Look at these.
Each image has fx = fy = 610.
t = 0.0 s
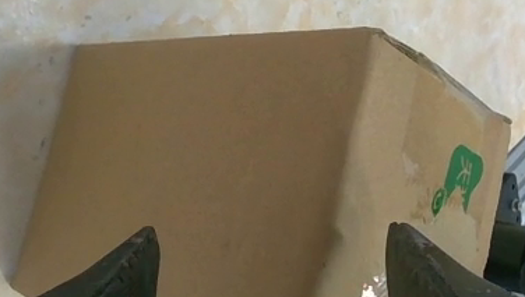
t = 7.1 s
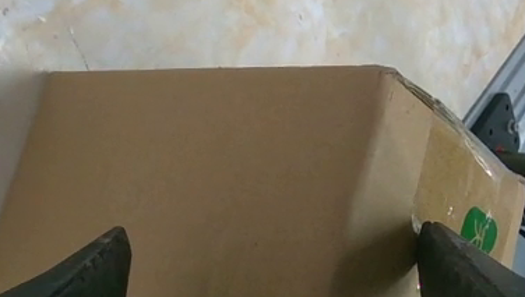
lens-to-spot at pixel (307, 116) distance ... 14.6 cm.
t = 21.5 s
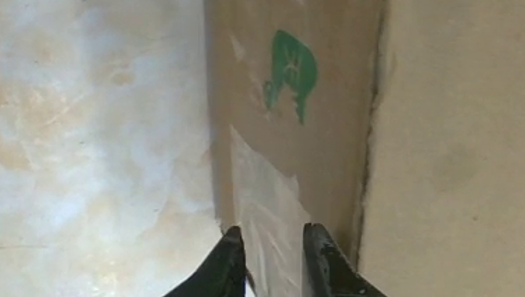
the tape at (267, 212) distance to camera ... 19.5 cm.
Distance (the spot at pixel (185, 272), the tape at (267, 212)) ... 7.1 cm.
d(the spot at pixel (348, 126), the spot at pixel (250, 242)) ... 8.9 cm.
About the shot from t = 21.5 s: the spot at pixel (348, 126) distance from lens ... 13.7 cm.
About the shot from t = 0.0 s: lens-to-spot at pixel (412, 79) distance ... 17.0 cm.
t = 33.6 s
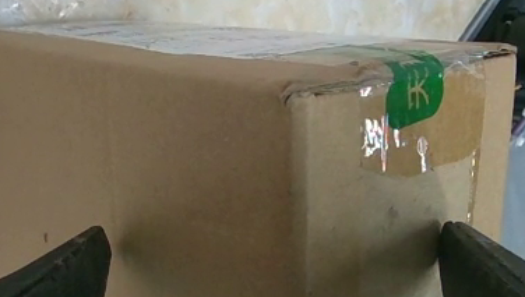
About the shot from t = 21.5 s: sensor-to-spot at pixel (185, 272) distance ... 24.9 cm.
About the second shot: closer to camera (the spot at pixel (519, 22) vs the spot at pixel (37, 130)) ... The spot at pixel (37, 130).
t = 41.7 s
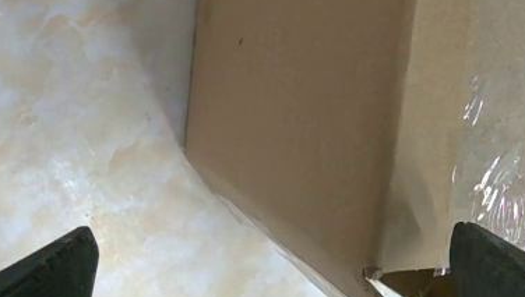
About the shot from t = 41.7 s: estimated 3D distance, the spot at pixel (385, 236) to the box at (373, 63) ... 4.4 cm.
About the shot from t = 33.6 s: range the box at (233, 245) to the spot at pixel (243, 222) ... 0.6 cm.
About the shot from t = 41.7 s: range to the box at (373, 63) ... 15.6 cm.
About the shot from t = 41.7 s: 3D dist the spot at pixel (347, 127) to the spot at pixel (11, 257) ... 20.1 cm.
